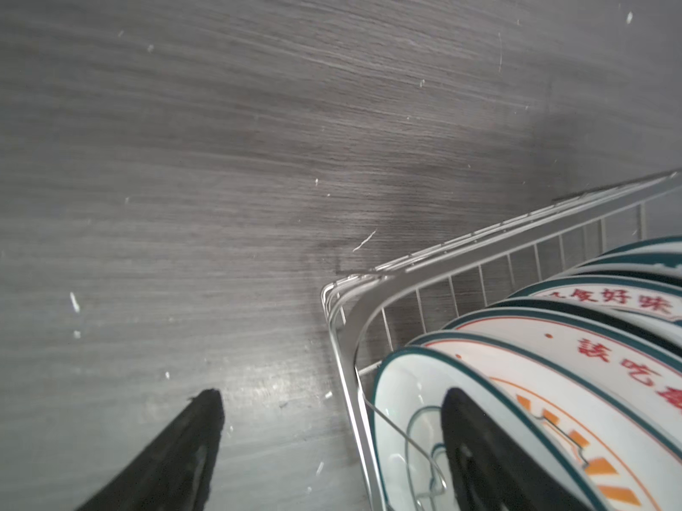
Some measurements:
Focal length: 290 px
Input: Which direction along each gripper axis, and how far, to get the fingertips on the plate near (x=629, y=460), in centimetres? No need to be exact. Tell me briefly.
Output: Move the gripper 12 cm right, 3 cm down and 0 cm forward.
